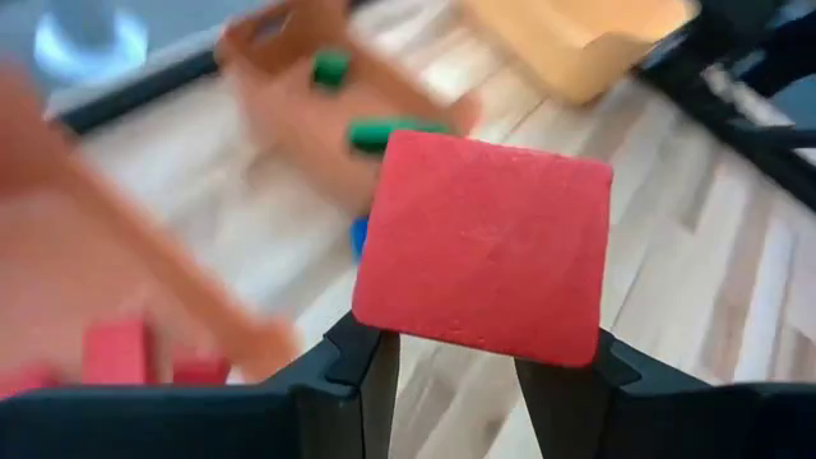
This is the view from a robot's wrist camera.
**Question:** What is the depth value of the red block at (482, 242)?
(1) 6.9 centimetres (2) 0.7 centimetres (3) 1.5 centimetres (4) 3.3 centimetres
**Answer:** (1) 6.9 centimetres

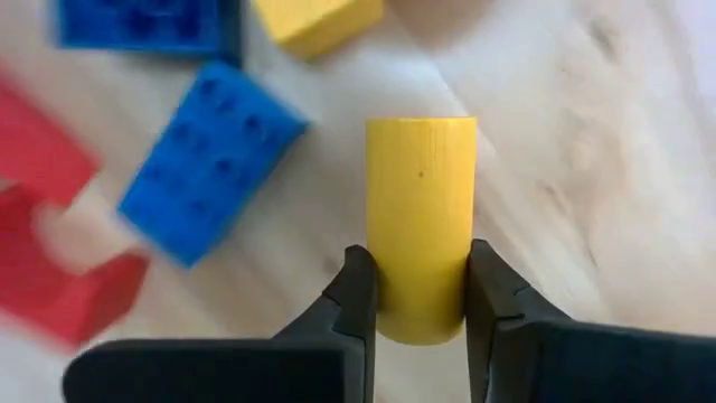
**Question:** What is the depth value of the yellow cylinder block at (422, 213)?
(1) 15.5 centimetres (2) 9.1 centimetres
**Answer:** (2) 9.1 centimetres

